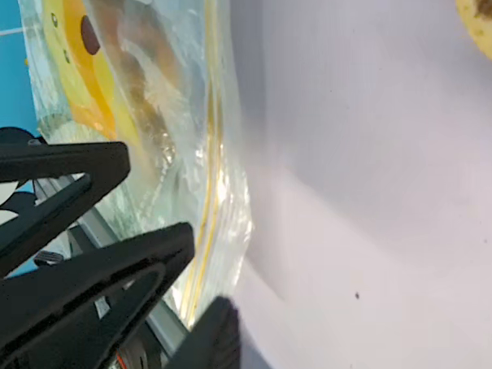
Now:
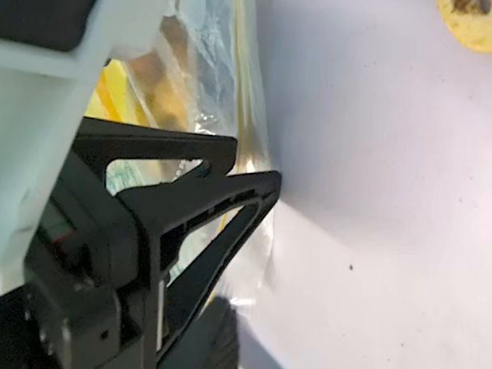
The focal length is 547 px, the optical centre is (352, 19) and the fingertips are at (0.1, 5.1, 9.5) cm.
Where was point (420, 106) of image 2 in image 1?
[436, 125]
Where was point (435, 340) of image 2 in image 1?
out of view
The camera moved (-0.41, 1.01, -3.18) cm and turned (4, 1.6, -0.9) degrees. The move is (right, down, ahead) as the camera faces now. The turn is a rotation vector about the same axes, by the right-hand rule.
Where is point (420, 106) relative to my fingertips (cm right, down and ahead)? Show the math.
In image 1: (436, 125)
Lens distortion: small
Without the rotation = (436, 125) rotated by (-4, -1.6, 0.9) degrees = (420, 166)
Parallax in y = 166 − 106 = 60 px
Pixels from centre = 166 − 19 = 147 px
Depth = (focal length × move down − pixels from centre × move ahead) ÷ parallax = (547 × 1.01 − 147 × (-3.18)) ÷ 60 = (552.47 − (-467.46)) ÷ 60 = 1019.93 ÷ 60 = 17.0 cm
Right of the camera ≈ 2.1 cm
Down from the camera ≈ 2.5 cm
Offset = (right, down, depth) − fingertips = (2.1, 2.5, 17.0) − (0.1, 5.1, 9.5) = (2.0, -2.6, 7.5) cm
Between the fingers? no
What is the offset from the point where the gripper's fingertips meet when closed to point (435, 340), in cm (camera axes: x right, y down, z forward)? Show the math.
In image 1: out of view, so can't triangulate
Depth ≈ 17.4 cm
Right of the camera ≈ 2.6 cm
Down from the camera ≈ 9.6 cm
Offset = (right, down, depth) − fingertips = (2.6, 9.6, 17.4) − (0.1, 5.1, 9.5) = (2.5, 4.5, 7.9) cm
Between the fingers? no
